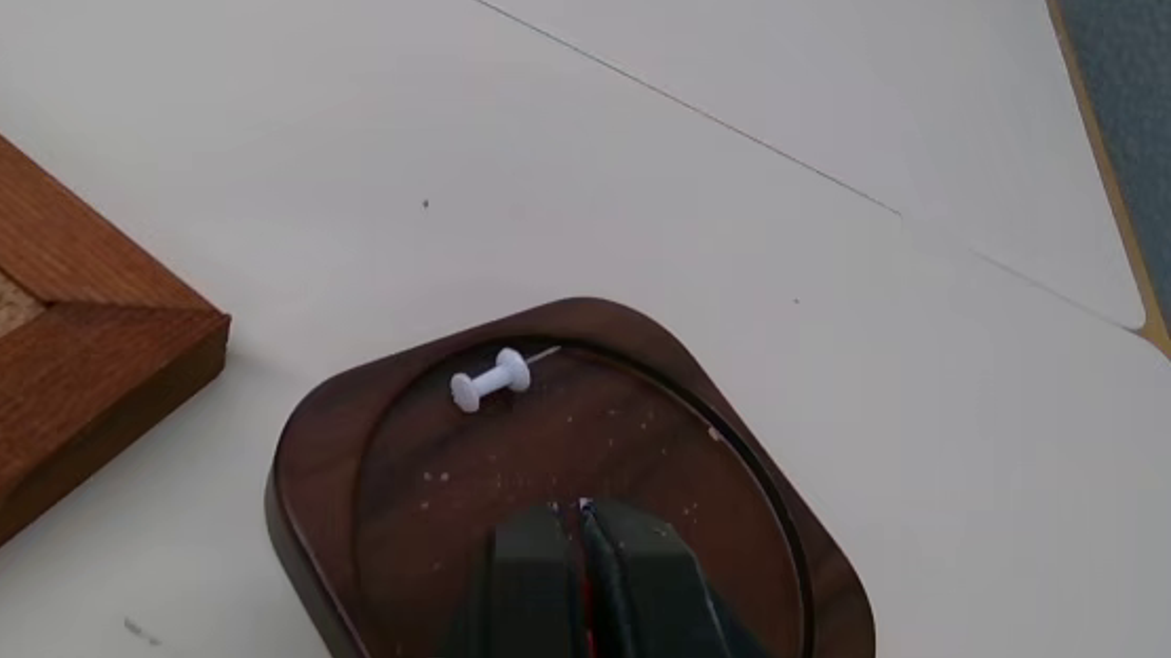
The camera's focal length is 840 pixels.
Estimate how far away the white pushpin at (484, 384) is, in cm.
15.2
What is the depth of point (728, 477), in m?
0.163
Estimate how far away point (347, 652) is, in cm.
12.1
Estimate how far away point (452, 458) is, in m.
0.141
